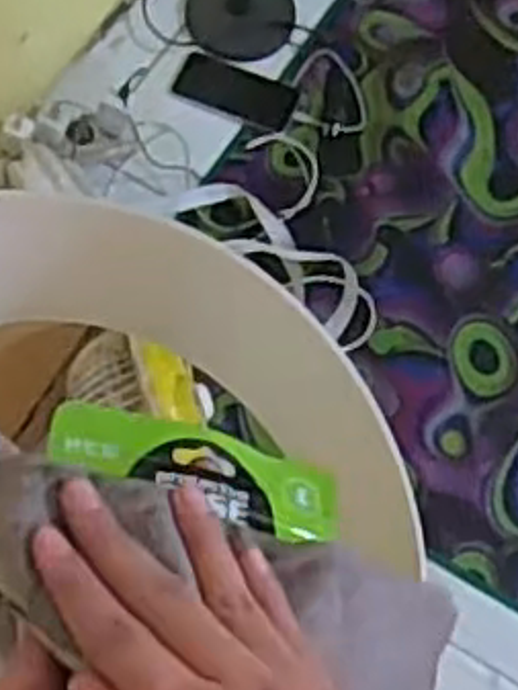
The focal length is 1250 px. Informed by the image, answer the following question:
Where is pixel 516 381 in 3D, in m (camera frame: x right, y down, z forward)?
(0.310, 0.044, 1.516)

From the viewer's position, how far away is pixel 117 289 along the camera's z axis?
0.811m

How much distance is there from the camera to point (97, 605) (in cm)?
38.5

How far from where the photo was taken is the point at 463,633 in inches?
53.97

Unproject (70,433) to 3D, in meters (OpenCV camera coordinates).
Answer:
(-0.067, 0.031, 0.448)

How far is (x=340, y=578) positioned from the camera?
1.448 feet

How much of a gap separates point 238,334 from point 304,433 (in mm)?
74

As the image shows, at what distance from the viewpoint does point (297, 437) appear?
2.559 ft

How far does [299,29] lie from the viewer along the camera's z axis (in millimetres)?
1681

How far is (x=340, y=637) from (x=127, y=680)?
9.2 cm

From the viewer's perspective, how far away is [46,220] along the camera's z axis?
0.796m

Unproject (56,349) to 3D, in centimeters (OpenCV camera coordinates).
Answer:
(-22.1, 0.4, 136.5)

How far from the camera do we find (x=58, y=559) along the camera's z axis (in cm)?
39.8

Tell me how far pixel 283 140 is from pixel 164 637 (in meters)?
1.290

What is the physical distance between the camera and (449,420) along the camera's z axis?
1.477m
